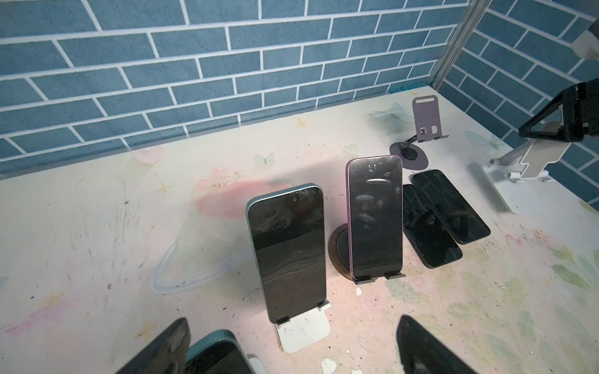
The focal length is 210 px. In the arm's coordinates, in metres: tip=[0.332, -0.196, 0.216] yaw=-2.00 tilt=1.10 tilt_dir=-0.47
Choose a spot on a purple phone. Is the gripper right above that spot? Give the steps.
Purple phone: pixel (373, 174)
Where the gripper would land: (278, 347)
Gap right in the image ≈ 0.102 m
Gap up in the image ≈ 0.156 m
Image right, in the arm's axes = (cos(yaw), sin(yaw)) = (cos(-2.00), sin(-2.00)) = (-0.416, -0.909)
Image up, in the arm's axes = (-sin(yaw), cos(yaw)) = (0.909, -0.416)
Move = gap right × image right + gap up × image up = 0.102 × (-0.416, -0.909) + 0.156 × (0.909, -0.416) = (0.099, -0.158) m
New position = tip + move = (0.332, -0.196) + (0.099, -0.158) = (0.431, -0.354) m
Distance to move = √(0.099² + (-0.158)²) = 0.186 m
Lined up (within 0.02 m)? 0.186 ≥ 0.02, so no
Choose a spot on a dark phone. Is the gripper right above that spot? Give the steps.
Dark phone: pixel (465, 225)
Where the gripper would land: (278, 347)
Gap right in the image ≈ 0.324 m
Gap up in the image ≈ 0.170 m
Image right, in the arm's axes = (cos(yaw), sin(yaw)) = (cos(-2.00), sin(-2.00)) = (-0.416, -0.909)
Image up, in the arm's axes = (-sin(yaw), cos(yaw)) = (0.909, -0.416)
Move = gap right × image right + gap up × image up = 0.324 × (-0.416, -0.909) + 0.170 × (0.909, -0.416) = (0.020, -0.365) m
New position = tip + move = (0.332, -0.196) + (0.020, -0.365) = (0.352, -0.561) m
Distance to move = √(0.020² + (-0.365)²) = 0.366 m
Lined up (within 0.02 m)? 0.366 ≥ 0.02, so no
